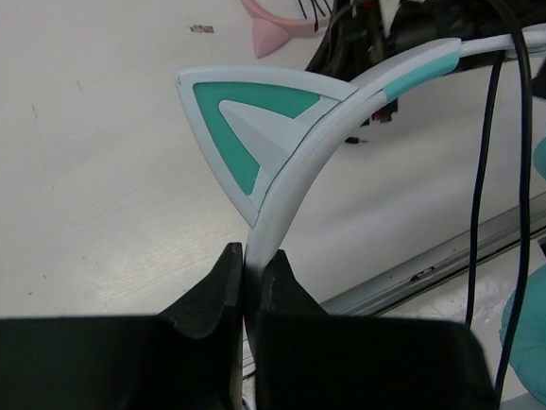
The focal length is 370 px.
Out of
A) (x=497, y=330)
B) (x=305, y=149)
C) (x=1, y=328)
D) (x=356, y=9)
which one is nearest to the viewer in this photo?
(x=1, y=328)

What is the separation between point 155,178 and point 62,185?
0.115 m

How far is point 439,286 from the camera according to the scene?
17.67 inches

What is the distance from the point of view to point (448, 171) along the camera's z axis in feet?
1.556

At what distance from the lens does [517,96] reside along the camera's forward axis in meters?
0.488

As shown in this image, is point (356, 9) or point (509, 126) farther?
point (509, 126)

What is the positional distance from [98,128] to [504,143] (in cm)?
52.3

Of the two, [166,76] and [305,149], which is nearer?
[305,149]

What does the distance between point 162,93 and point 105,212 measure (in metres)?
0.166

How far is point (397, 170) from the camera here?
473 millimetres

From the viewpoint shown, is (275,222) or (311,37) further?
(311,37)

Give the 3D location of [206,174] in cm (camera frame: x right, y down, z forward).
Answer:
(-8.3, -3.8, 46.5)

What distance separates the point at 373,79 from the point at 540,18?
19.2 cm

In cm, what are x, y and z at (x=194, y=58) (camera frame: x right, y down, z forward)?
(-10.3, -19.1, 48.4)

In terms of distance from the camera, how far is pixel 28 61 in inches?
18.78

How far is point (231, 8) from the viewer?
0.494 meters

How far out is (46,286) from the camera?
1.451 ft

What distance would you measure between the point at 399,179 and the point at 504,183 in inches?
5.46

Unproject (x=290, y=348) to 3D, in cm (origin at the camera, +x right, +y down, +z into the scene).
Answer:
(0.2, 1.3, 3.3)

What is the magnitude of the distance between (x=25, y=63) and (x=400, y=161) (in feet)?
1.638

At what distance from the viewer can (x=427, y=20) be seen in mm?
256

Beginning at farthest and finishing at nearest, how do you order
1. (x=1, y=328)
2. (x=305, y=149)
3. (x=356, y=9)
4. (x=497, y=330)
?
1. (x=497, y=330)
2. (x=356, y=9)
3. (x=305, y=149)
4. (x=1, y=328)

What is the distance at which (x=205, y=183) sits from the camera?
1.521ft
